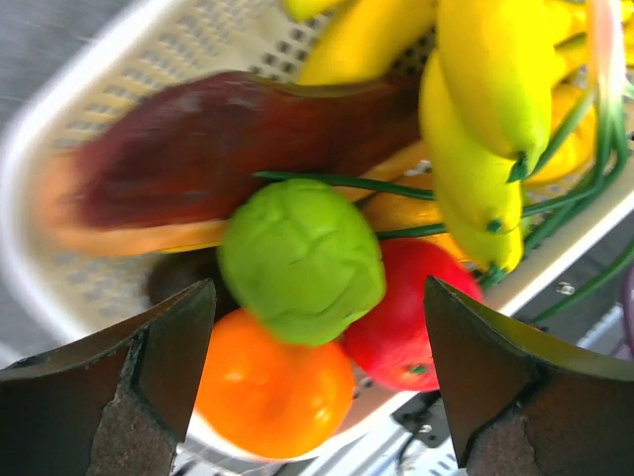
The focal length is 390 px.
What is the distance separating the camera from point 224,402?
19.2 cm

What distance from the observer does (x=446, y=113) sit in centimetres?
13.1

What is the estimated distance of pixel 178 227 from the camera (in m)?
0.164

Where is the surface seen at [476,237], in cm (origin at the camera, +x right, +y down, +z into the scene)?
(5.5, -0.1, 13.7)

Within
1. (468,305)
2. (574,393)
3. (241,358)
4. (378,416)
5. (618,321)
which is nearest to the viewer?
(574,393)

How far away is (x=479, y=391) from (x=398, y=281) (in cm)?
9.3

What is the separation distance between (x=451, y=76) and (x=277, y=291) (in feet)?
0.313

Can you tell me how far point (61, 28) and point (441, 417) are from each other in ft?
1.330

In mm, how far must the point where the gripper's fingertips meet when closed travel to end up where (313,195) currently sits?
37

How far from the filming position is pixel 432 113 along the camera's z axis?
0.138 m

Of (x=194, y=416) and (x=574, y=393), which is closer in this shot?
(x=574, y=393)

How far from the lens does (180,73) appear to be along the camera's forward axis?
0.695ft

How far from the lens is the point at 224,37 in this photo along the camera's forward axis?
8.40 inches

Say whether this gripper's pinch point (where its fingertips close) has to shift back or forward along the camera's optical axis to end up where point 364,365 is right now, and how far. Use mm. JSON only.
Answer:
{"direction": "forward", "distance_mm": 44}

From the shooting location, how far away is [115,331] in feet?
0.311

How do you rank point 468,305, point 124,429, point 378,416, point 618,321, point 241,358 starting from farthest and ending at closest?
1. point 618,321
2. point 378,416
3. point 241,358
4. point 468,305
5. point 124,429

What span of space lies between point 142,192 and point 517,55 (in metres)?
0.128

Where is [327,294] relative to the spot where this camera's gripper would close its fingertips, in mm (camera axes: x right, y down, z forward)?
(3, 2, -2)

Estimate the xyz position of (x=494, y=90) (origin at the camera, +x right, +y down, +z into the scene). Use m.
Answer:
(0.048, -0.041, 0.106)

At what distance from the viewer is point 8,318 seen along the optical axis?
0.262 m

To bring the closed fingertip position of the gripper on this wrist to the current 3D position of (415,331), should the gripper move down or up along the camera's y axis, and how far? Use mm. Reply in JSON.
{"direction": "down", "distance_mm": 24}

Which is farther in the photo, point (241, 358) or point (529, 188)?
point (529, 188)

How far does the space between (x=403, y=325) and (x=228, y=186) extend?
10.1cm

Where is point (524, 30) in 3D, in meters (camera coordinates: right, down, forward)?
(0.057, -0.059, 0.108)

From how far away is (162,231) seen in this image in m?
0.160
